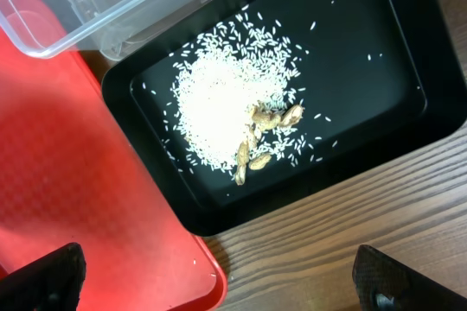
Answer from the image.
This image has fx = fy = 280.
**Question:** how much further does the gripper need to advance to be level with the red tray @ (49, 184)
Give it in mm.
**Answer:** Roughly 218 millimetres.

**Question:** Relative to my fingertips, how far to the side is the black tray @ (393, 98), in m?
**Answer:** Maybe 0.161 metres to the right.

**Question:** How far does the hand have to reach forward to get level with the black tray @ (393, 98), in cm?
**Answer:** Around 18.7 centimetres to go.

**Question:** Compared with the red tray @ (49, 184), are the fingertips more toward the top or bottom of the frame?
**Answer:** The fingertips are closer to the bottom edge than the red tray @ (49, 184).

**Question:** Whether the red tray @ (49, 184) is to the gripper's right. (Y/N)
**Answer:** N

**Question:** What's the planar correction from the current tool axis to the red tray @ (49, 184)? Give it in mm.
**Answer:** Shift 205 millimetres to the left and 101 millimetres down.

